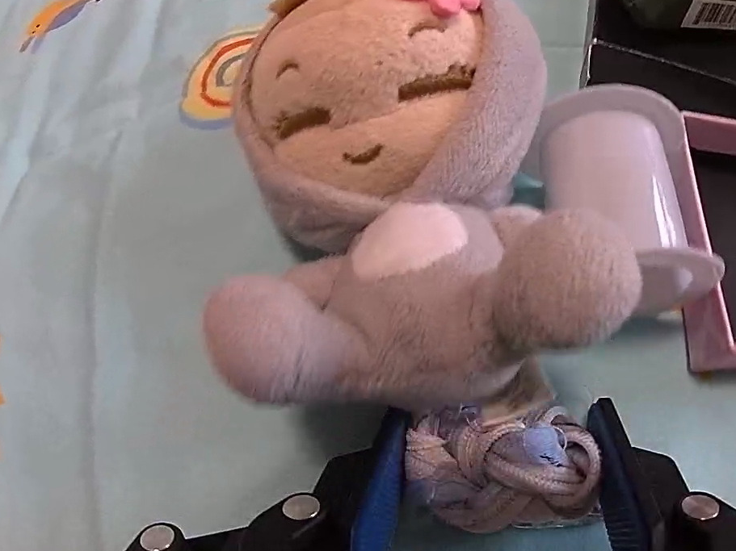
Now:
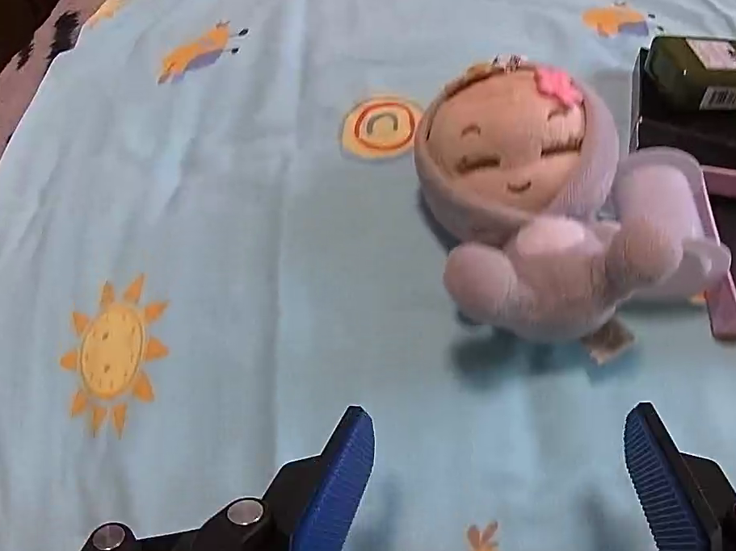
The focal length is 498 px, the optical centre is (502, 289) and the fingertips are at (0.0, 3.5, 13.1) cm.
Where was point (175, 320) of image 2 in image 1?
[6, 360]
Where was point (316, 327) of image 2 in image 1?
[135, 376]
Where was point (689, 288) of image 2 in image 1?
[657, 304]
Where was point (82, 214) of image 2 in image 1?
out of view
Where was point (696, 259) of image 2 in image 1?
[666, 271]
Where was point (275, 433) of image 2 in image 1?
[99, 515]
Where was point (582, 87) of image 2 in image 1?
out of view
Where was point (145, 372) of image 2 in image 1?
out of view
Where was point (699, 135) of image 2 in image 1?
[679, 64]
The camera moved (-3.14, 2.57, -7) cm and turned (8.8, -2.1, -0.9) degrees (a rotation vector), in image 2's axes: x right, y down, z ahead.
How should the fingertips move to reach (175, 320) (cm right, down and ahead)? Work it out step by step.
Match in image 1: (6, 360)
Lens distortion: too large to triangulate
Depth by eye ~ 17.7 cm
Right of the camera ~ -13.8 cm
Down from the camera ~ 1.3 cm
From the fingertips = (right, down, depth) - fingertips = (-13.8, 1.3, 17.7) - (0.0, 3.5, 13.1) = (-13.8, -2.2, 4.6) cm
Is that point where the fingertips would close? no
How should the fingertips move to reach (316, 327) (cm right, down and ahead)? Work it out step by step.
Match in image 1: (135, 376)
Lens distortion: too large to triangulate
Depth by eye ~ 18.3 cm
Right of the camera ~ -7.2 cm
Down from the camera ~ 1.5 cm
From the fingertips = (right, down, depth) - fingertips = (-7.2, 1.5, 18.3) - (0.0, 3.5, 13.1) = (-7.2, -2.0, 5.2) cm
Is that point where the fingertips would close? no
